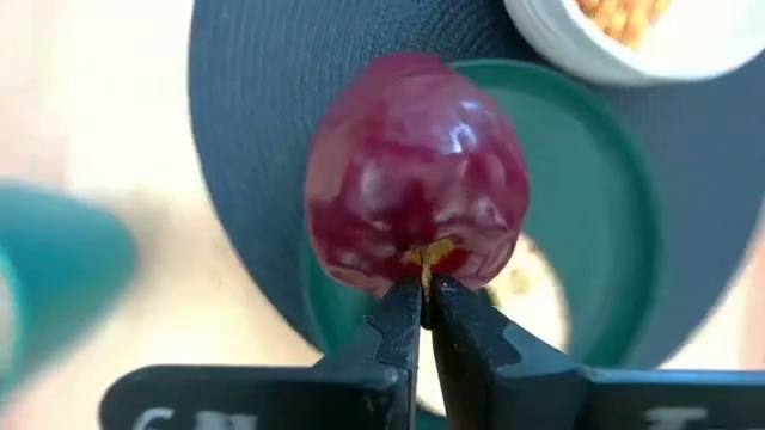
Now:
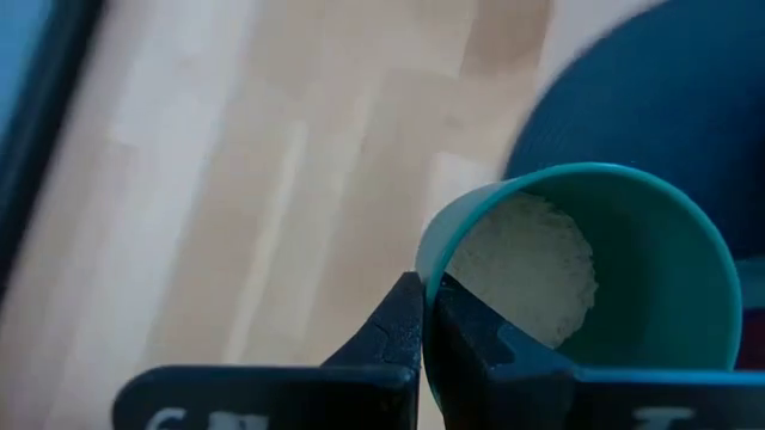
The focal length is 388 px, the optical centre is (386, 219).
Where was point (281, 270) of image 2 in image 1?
out of view
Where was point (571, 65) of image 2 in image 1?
out of view
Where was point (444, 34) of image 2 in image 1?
out of view
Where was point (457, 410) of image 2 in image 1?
on the gripper
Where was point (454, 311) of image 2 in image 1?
on the gripper
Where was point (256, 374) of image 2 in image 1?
on the gripper
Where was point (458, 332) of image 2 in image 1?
on the gripper
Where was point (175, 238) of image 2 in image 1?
out of view
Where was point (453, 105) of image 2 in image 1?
out of view
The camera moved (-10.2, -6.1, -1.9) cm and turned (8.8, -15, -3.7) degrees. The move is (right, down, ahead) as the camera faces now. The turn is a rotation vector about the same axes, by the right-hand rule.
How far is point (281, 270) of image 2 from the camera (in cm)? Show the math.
Same point in image 1: out of view, so can't triangulate
Depth ≈ 24.2 cm
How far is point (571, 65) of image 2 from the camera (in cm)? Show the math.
Same point in image 1: out of view, so can't triangulate
Depth ≈ 24.8 cm
